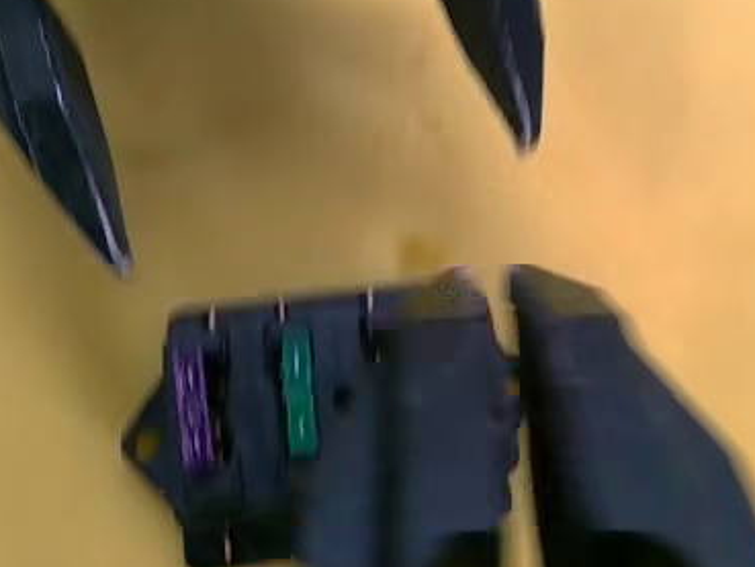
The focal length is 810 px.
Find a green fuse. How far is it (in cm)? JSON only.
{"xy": [295, 344], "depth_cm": 15.0}
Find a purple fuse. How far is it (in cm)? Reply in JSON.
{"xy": [187, 363], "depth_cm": 14.8}
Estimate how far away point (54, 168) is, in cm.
14.0
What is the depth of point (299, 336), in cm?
15.1
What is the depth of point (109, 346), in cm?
17.1
